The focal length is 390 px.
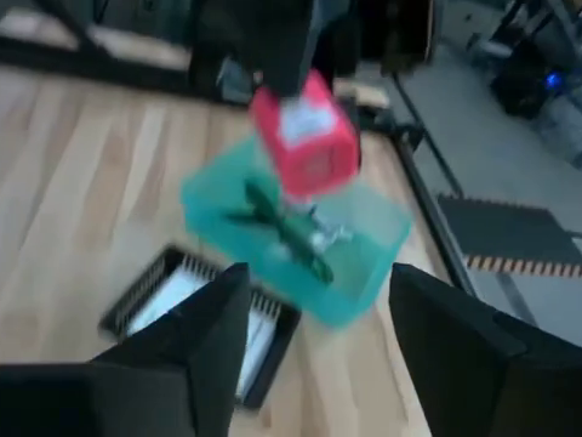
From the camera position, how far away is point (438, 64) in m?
3.838

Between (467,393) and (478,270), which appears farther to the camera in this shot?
(478,270)

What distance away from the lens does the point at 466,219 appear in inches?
85.45

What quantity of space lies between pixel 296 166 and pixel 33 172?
0.468m

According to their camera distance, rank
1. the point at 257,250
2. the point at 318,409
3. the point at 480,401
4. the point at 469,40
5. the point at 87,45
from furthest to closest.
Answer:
1. the point at 469,40
2. the point at 87,45
3. the point at 257,250
4. the point at 318,409
5. the point at 480,401

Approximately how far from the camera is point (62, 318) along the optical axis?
0.380m

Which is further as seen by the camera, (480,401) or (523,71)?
(523,71)

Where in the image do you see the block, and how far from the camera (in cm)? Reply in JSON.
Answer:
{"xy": [304, 128], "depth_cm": 14.8}

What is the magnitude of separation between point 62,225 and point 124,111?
0.245 meters

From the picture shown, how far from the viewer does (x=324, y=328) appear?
17.84 inches

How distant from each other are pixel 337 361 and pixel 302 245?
14.1cm

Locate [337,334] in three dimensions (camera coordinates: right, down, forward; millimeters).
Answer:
(53, 132, 451)

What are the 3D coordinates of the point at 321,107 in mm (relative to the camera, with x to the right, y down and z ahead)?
(12, -42, 151)

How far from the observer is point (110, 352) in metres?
0.062

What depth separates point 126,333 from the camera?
350 millimetres

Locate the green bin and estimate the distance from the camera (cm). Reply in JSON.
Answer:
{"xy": [292, 248], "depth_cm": 49.3}

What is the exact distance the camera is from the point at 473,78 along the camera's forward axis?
3.815 meters

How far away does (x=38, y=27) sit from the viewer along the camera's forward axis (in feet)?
2.279

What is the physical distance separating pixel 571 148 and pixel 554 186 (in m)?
0.731
